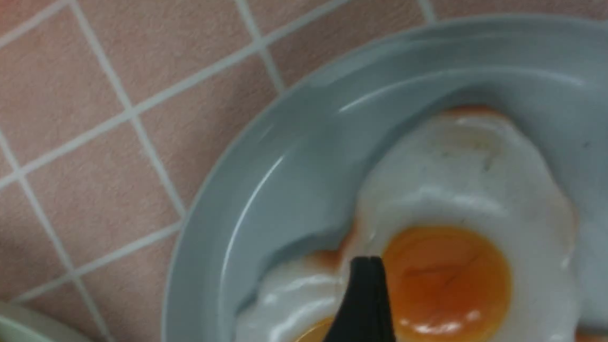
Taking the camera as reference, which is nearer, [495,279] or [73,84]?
[495,279]

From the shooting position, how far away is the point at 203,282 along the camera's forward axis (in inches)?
6.11

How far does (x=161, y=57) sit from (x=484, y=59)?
9.8 centimetres

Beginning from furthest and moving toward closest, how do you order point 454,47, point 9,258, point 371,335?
point 9,258, point 454,47, point 371,335

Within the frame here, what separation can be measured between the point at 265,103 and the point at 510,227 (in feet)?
0.266

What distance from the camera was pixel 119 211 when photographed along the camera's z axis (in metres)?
0.167

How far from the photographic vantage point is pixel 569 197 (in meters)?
0.140

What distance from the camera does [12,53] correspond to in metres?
0.163

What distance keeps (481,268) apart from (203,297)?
0.087 metres

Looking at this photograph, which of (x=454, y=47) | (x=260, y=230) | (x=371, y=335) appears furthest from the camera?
(x=260, y=230)

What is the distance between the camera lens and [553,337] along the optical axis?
5.50 inches

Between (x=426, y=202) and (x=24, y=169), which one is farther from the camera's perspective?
(x=24, y=169)

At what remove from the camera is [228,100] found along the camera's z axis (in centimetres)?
15.4

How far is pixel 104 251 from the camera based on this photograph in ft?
0.561

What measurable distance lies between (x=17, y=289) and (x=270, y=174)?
0.358 feet

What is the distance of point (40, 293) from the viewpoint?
7.02 inches

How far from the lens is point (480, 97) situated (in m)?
0.138

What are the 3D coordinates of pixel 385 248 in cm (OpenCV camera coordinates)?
(2.4, 2.3, 14.0)

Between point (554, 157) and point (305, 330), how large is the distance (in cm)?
9.2

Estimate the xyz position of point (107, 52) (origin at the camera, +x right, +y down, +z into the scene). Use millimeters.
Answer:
(-63, -38, 157)

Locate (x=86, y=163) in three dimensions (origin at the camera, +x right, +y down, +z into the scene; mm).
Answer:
(-74, -2, 166)

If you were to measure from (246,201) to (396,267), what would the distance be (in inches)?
1.96
